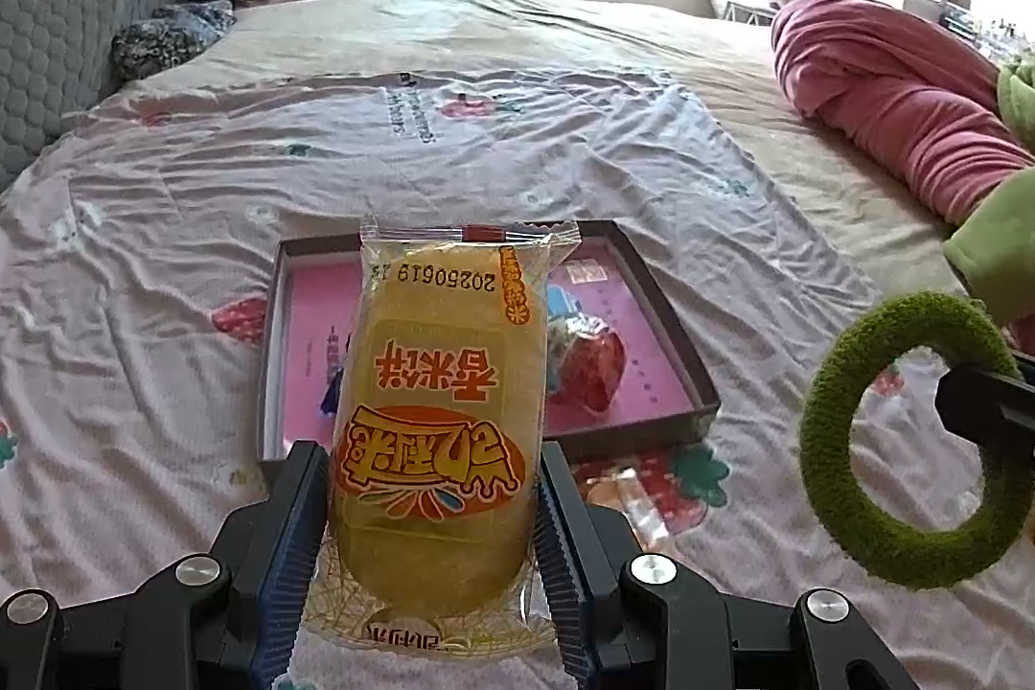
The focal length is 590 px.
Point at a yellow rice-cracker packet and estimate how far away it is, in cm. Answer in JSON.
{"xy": [438, 427], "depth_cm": 10.8}
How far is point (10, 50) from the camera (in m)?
0.710
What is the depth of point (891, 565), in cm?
9.9
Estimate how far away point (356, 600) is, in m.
0.095
